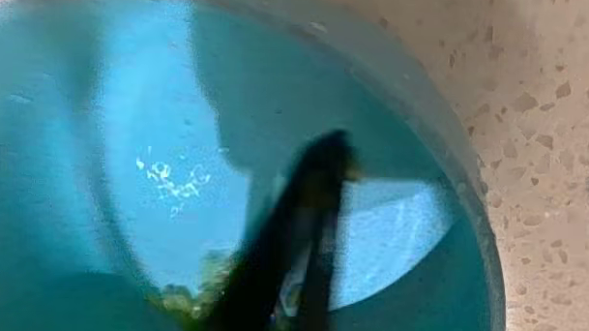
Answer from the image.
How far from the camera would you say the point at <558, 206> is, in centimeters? 14.0
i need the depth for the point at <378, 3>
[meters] 0.133
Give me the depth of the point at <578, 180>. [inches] 5.4
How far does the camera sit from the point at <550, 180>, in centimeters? 13.8
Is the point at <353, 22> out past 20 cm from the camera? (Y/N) N.
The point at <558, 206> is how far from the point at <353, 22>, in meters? 0.064
